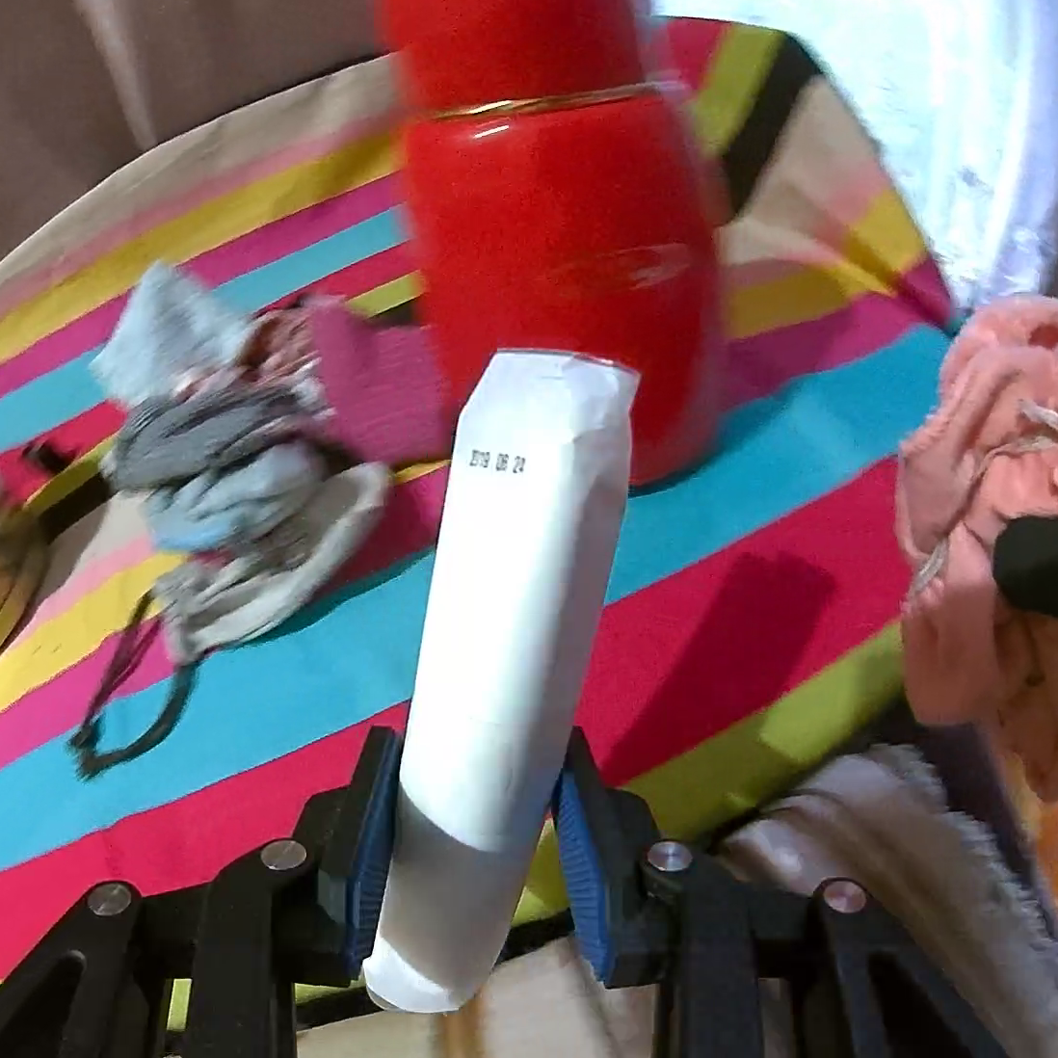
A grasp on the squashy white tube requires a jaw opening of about 3.0 centimeters.
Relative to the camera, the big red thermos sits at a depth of 17.3 centimeters.
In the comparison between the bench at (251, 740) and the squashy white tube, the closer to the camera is the squashy white tube.
